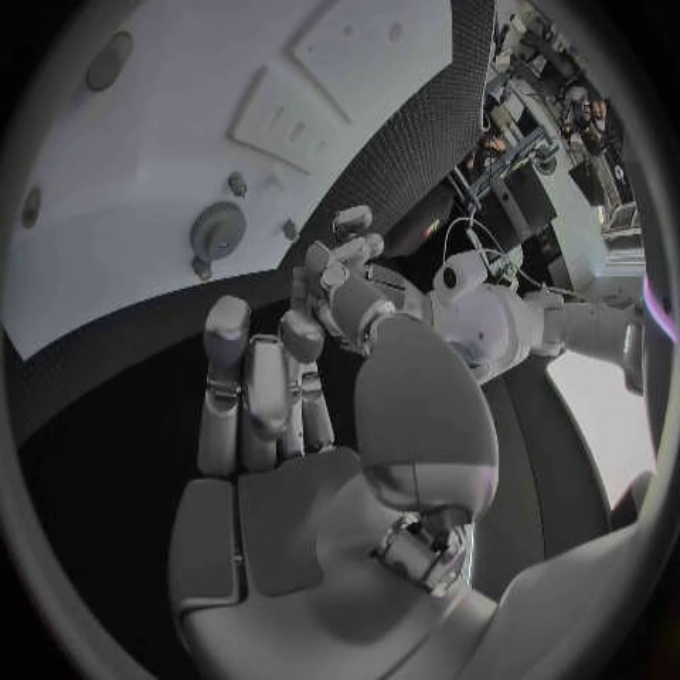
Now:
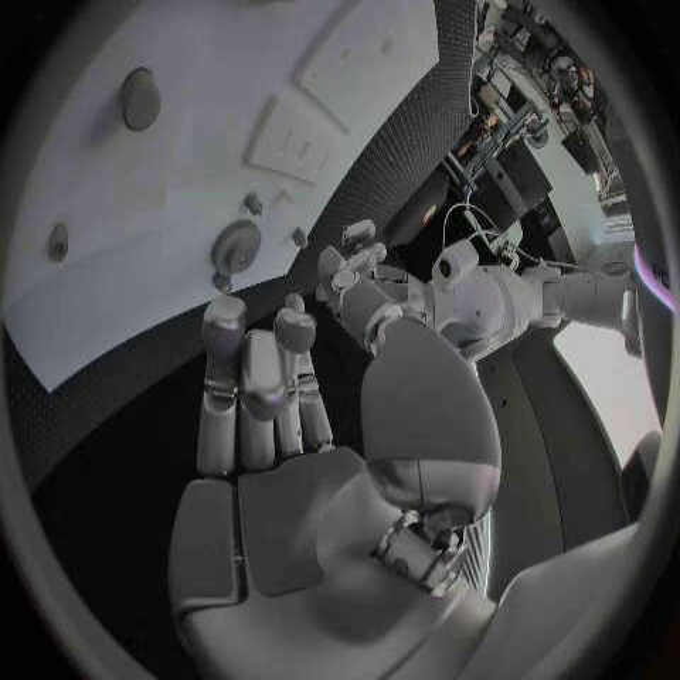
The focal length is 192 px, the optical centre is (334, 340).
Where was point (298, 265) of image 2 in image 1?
[289, 260]
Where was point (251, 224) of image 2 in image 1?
[235, 207]
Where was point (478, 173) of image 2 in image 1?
[483, 192]
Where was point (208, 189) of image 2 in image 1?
[188, 163]
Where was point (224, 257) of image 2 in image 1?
[203, 240]
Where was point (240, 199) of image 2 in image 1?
[222, 178]
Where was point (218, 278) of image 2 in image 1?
[197, 262]
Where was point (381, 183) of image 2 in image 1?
[383, 185]
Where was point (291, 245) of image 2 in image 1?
[280, 238]
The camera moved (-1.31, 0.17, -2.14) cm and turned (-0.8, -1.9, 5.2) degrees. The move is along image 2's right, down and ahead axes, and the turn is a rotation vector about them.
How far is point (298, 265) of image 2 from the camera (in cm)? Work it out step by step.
In image 1: (289, 260)
Lens distortion: too large to triangulate
Depth ≈ 38.7 cm
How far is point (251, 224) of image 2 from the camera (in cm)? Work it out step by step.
In image 1: (235, 207)
Lens distortion: too large to triangulate
Depth ≈ 18.1 cm
